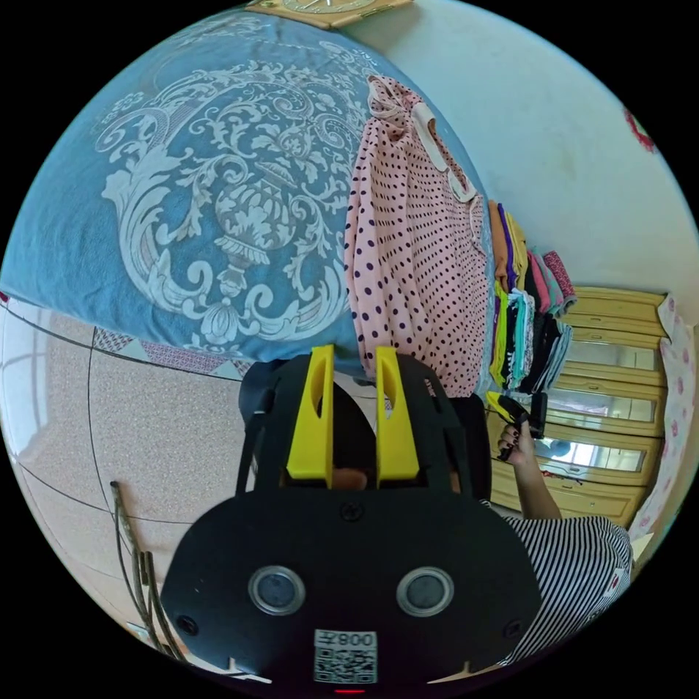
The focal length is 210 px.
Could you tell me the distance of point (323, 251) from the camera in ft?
0.853

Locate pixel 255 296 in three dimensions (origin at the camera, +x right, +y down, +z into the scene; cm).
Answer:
(-10.1, -5.7, 20.3)

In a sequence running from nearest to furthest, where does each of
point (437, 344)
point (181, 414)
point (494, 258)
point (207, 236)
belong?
point (207, 236), point (437, 344), point (181, 414), point (494, 258)

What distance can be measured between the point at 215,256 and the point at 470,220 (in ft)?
3.090

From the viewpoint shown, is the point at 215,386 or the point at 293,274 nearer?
the point at 293,274

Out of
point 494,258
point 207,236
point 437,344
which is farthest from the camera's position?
point 494,258

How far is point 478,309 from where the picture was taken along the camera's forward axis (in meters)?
0.695

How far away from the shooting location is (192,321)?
0.577 feet

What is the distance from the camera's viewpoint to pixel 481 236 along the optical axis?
83.1 centimetres

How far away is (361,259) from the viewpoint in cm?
26.7

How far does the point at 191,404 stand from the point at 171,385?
4.88 inches

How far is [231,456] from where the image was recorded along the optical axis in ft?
2.812

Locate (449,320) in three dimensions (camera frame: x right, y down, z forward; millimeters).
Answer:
(241, -71, 460)

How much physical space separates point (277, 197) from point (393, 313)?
0.224 metres

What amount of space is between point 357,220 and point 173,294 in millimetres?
262

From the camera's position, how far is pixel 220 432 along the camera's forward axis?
32.46 inches

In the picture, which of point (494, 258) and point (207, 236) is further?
point (494, 258)

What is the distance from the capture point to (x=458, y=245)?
56.4 centimetres

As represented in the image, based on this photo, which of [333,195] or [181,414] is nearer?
[333,195]

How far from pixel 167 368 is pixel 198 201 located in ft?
2.748

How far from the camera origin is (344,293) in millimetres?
278

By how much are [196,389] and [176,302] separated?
0.816 metres

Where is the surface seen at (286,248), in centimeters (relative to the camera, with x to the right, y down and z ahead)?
(-7.6, -12.1, 22.2)
